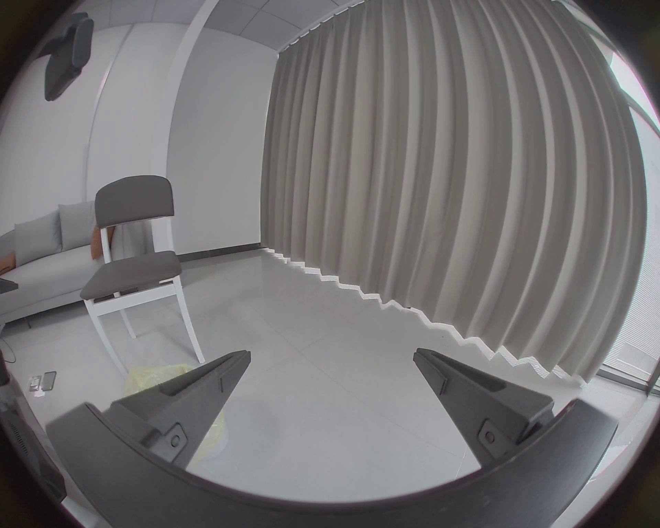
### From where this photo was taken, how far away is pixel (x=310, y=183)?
152.8 cm

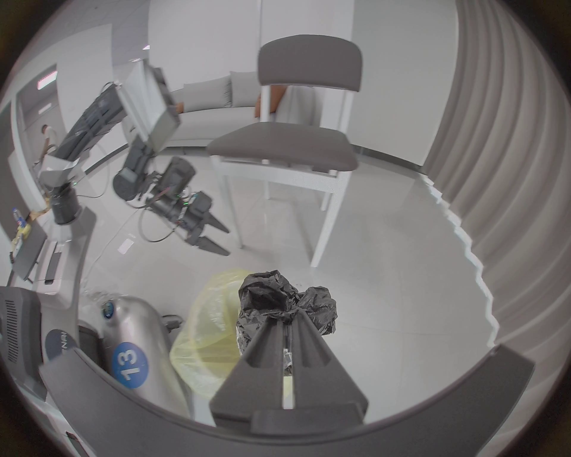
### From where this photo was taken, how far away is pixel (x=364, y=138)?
146.1 cm

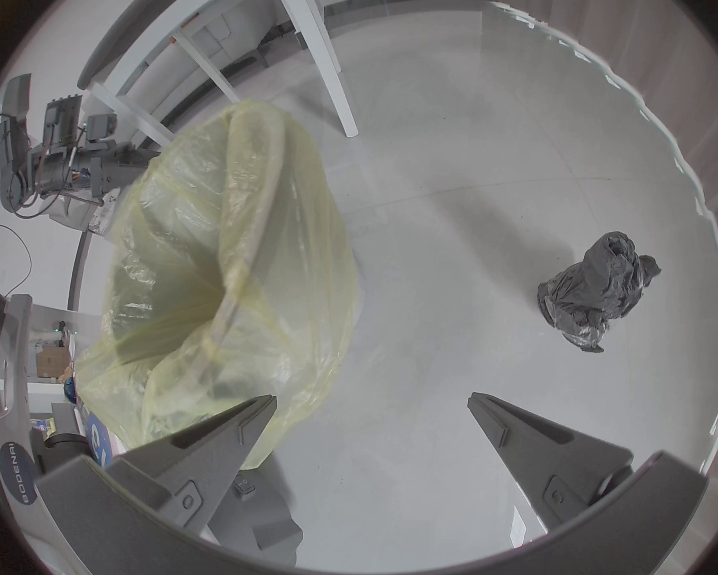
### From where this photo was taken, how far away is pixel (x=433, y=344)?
26.9 cm

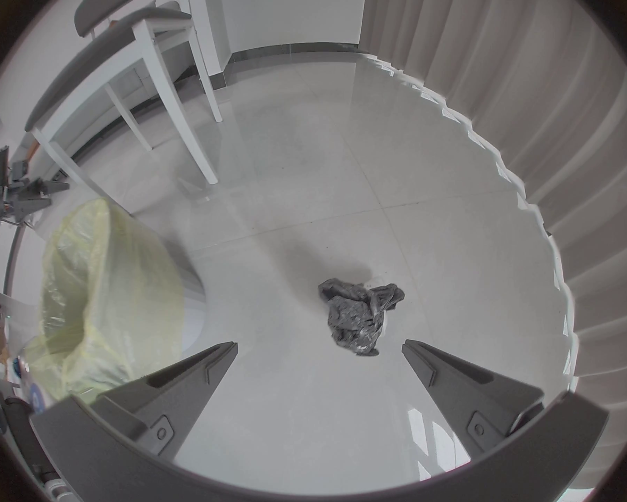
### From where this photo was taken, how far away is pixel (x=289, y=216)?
40.4 cm

